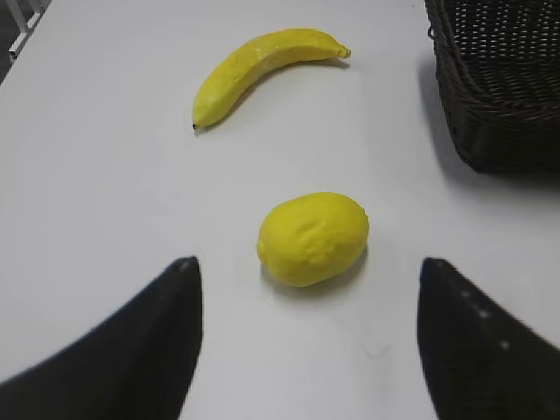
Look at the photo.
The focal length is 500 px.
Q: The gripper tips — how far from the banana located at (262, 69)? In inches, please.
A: That's about 15.7 inches.
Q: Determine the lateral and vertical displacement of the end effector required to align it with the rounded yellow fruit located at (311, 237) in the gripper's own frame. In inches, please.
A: You'd move 0.1 inches to the right and 3.6 inches down.
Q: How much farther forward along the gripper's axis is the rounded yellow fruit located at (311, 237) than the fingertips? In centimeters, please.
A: Around 19.4 centimeters to go.
